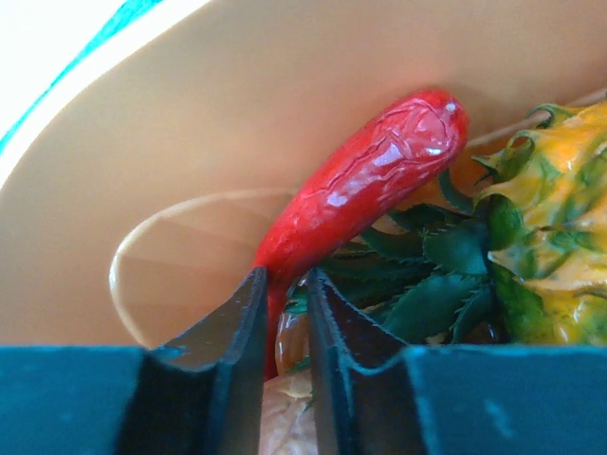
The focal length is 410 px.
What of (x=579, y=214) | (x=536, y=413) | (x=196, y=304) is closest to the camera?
(x=536, y=413)

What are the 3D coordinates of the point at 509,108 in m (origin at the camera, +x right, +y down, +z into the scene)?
(0.066, -0.038, 0.133)

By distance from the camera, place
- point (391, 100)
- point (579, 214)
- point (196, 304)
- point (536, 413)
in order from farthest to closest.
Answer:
1. point (196, 304)
2. point (391, 100)
3. point (579, 214)
4. point (536, 413)

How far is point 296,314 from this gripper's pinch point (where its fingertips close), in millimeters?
18

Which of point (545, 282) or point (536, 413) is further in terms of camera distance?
point (545, 282)

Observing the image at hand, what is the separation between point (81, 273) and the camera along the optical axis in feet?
0.399

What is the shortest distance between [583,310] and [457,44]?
71 mm

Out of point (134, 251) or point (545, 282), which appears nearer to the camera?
point (545, 282)

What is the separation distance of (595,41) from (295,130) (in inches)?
3.35

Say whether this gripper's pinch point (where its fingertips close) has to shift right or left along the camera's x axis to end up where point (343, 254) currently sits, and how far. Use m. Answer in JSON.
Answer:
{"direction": "right", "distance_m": 0.021}

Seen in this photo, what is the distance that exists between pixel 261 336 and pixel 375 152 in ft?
0.196

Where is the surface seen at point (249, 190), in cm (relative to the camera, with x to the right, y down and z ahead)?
(-2.0, -1.4, 15.0)

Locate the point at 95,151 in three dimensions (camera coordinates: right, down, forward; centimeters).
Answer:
(-5.3, -2.0, 10.3)

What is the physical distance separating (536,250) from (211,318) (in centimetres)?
8.1

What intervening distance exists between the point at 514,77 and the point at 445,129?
1.22 inches

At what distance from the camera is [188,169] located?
12.5cm

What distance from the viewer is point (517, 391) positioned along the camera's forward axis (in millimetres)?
32

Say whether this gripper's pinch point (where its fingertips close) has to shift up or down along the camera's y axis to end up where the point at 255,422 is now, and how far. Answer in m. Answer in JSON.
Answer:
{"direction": "down", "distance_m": 0.030}

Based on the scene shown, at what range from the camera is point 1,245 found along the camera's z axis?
102 mm

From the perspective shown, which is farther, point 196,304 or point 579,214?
point 196,304

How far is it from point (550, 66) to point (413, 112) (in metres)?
0.044

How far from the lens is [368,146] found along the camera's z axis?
11.5cm

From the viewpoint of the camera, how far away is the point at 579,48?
114 millimetres

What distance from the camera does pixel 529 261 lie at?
10.3 cm

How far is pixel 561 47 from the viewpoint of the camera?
113mm

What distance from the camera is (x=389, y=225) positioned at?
157mm

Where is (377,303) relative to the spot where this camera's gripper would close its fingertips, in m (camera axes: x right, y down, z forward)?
(0.033, 0.010, 0.000)
